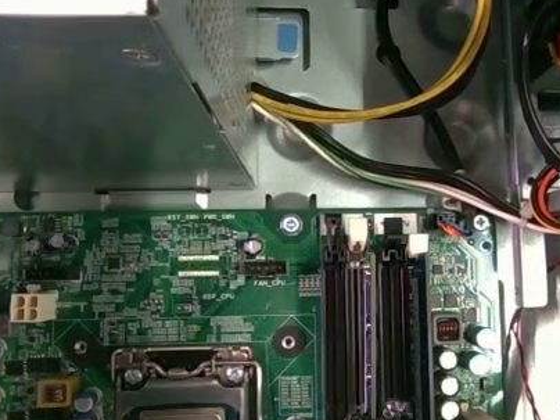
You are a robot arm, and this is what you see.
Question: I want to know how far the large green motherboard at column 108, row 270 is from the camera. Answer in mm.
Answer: 210

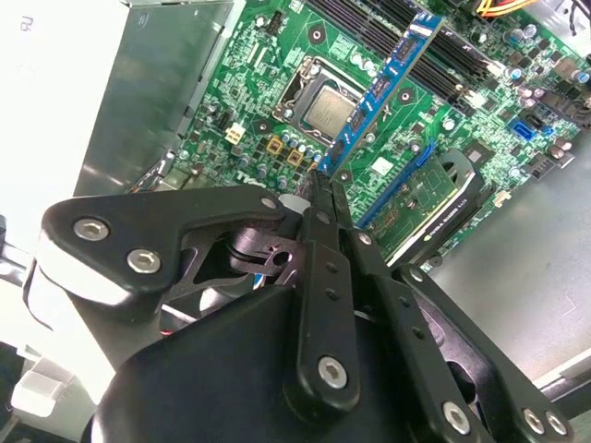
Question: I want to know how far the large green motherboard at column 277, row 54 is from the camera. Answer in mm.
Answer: 253

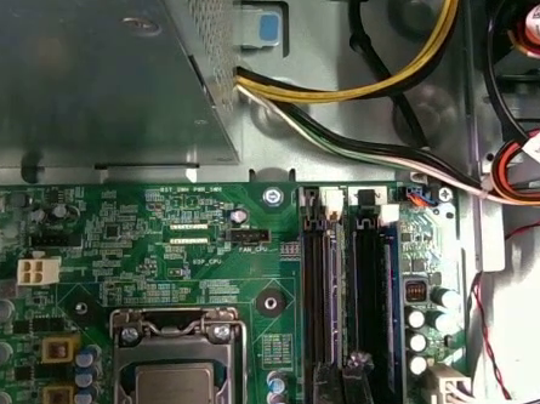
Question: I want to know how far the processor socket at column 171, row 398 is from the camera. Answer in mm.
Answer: 189

